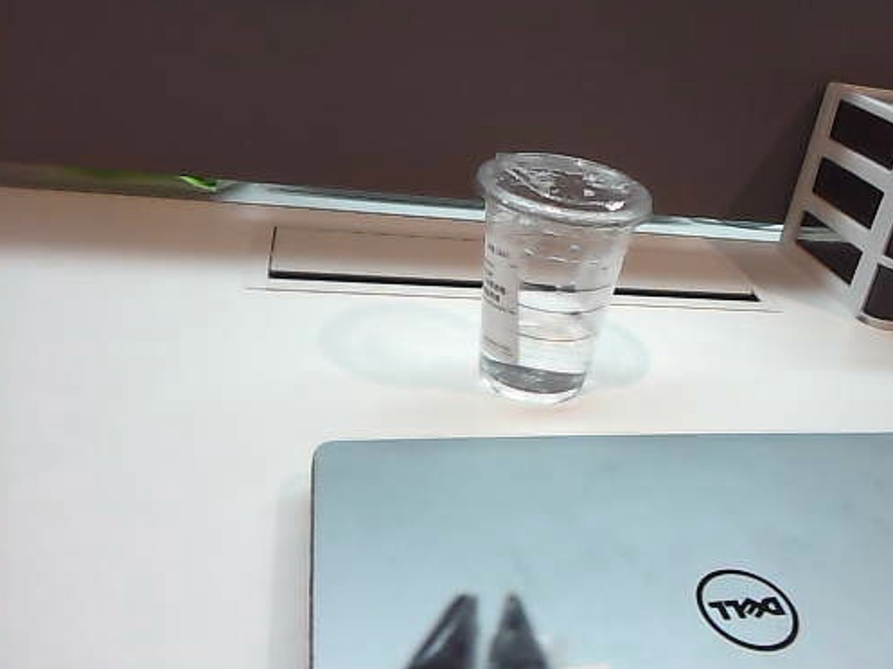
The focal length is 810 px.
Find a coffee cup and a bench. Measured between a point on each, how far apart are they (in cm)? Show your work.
Coffee cup: at (557, 279), depth ≈ 42.1 cm
Bench: at (139, 409), depth ≈ 39.3 cm
Gap across the image ≈ 21.0 cm
Depth gap = 42.1 - 39.3 = 2.8 cm
Total distance = √(gap across the image² + depth gap²) = √(21.0² + 2.8²) = 21.2 cm
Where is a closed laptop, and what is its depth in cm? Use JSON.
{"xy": [698, 587], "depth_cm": 32.2}
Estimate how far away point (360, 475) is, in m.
0.346
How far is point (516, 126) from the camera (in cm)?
66.5
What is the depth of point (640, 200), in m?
0.428
